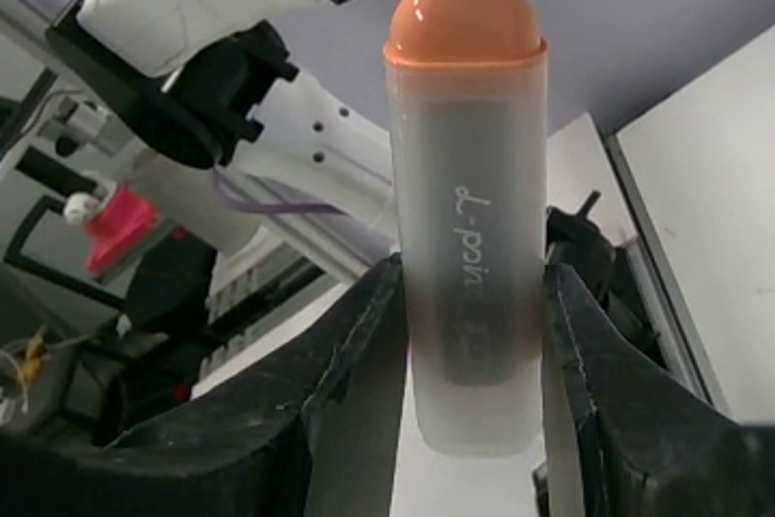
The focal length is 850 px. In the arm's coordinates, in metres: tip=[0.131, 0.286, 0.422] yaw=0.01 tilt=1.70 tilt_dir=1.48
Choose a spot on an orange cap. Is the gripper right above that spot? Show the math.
Orange cap: pixel (461, 18)
Spot straight below the gripper: below the picture
Error right in the picture: about 0.030 m
Error up in the picture: about 0.002 m
Picture right, in the arm's axes = (cos(yaw), sin(yaw)) = (cos(0.01), sin(0.01)) = (1.000, 0.010)
Picture up, in the arm's axes = (-sin(yaw), cos(yaw)) = (-0.010, 1.000)
Move = error right * picture right + error up * picture up = 0.030 * (1.000, 0.010) + 0.002 * (-0.010, 1.000) = (0.030, 0.002) m
Goal = tip + move = (0.131, 0.286) + (0.030, 0.002) = (0.161, 0.288) m
Length of the move = sqrt(0.030^2 + 0.002^2) = 0.030 m
Lined up (within 0.02 m)? 0.030 >= 0.02, so no
